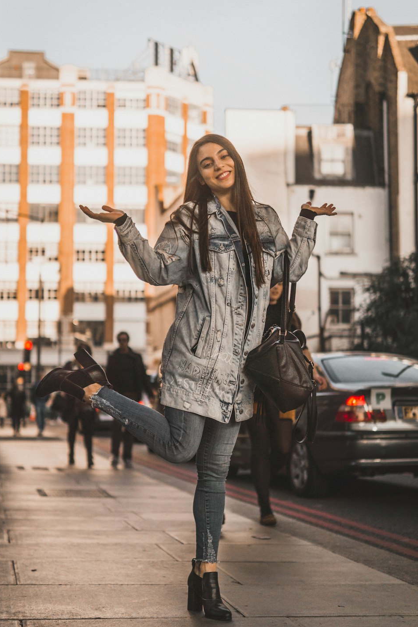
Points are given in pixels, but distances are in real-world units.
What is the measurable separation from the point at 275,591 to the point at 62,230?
64.6 metres

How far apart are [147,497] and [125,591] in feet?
15.8

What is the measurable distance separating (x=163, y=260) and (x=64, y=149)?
219 feet

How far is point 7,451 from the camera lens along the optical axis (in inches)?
733

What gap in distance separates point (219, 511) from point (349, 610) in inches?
31.5

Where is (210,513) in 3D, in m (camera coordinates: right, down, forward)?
(0.01, 0.87, 4.08)

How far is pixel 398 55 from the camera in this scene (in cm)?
3511

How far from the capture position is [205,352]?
3.94 metres

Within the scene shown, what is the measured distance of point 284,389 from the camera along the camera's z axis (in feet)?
13.0

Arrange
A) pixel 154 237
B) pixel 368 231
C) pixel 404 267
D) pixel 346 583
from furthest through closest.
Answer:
pixel 154 237 → pixel 368 231 → pixel 404 267 → pixel 346 583

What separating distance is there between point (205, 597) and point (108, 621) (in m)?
0.43

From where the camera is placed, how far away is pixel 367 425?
9123 millimetres

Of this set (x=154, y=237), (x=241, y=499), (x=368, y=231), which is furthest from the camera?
(x=154, y=237)

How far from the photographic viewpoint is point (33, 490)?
995 centimetres

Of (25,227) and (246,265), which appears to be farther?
(25,227)

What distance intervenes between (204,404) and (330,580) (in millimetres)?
1703

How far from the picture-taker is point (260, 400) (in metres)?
4.26

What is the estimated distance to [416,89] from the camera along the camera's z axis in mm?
35010

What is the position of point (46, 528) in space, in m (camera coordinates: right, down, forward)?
(-1.19, 1.58, 6.84)

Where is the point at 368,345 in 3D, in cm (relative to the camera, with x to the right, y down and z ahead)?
(459, 92, 2678)

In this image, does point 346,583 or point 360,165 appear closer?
point 346,583

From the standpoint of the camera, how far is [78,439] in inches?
1094

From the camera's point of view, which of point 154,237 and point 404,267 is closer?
point 404,267
